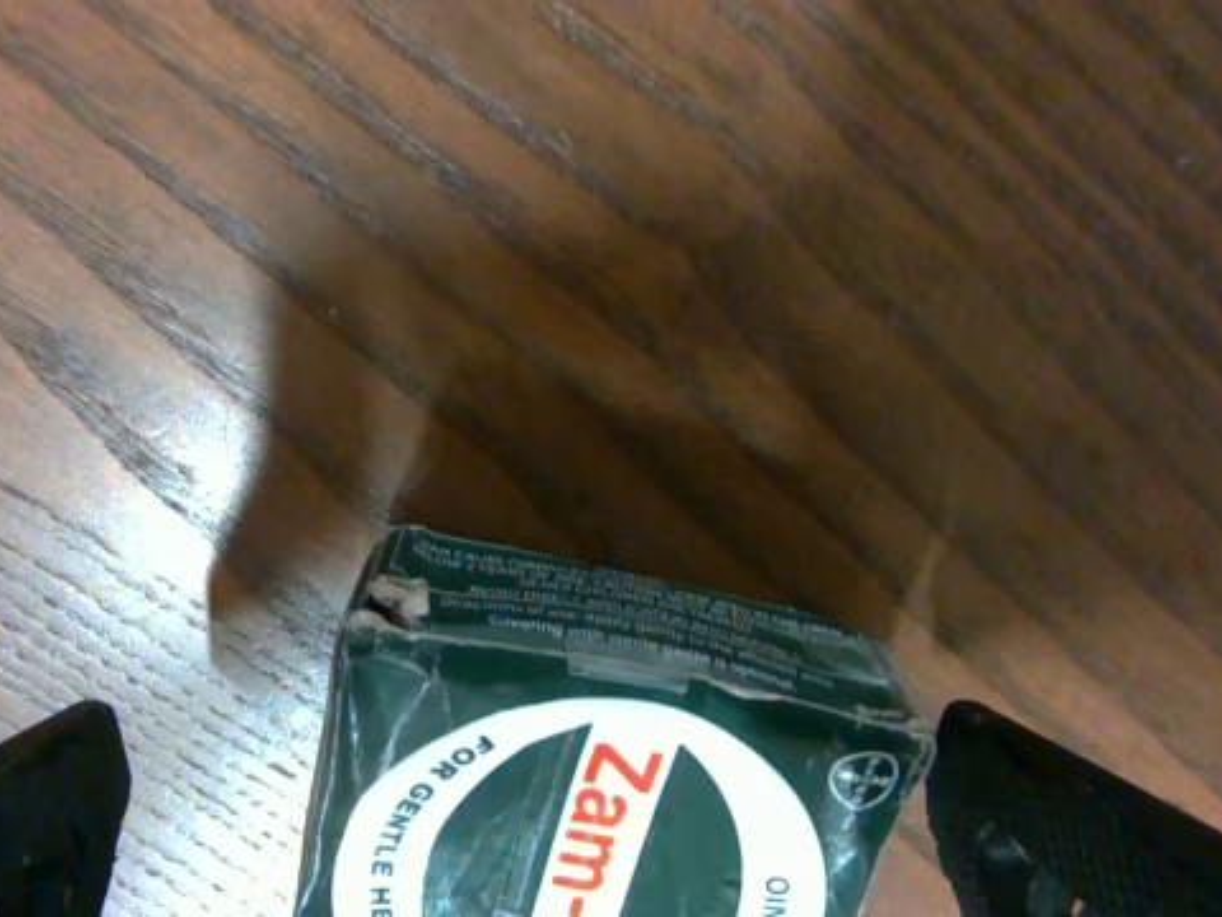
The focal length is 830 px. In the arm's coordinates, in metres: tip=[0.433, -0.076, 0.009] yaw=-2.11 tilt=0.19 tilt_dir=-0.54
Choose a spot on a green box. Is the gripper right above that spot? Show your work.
Green box: pixel (604, 750)
Going straight down, the gripper lands at: (510, 752)
Offset right in the picture: about 0.009 m
Offset up in the picture: about 0.007 m
Picture right, in the arm's axes = (cos(yaw), sin(yaw)) = (cos(-2.11), sin(-2.11)) = (-0.513, -0.858)
Picture up, in the arm's axes = (-sin(yaw), cos(yaw)) = (0.858, -0.513)
Move = offset right * picture right + offset up * picture up = 0.009 * (-0.513, -0.858) + 0.007 * (0.858, -0.513) = (0.001, -0.011) m
Goal = tip + move = (0.433, -0.076) + (0.001, -0.011) = (0.434, -0.087) m
Length of the move = sqrt(0.001^2 + (-0.011)^2) = 0.011 m
Lined up (within 0.02 m)? 0.011 < 0.02, so yes
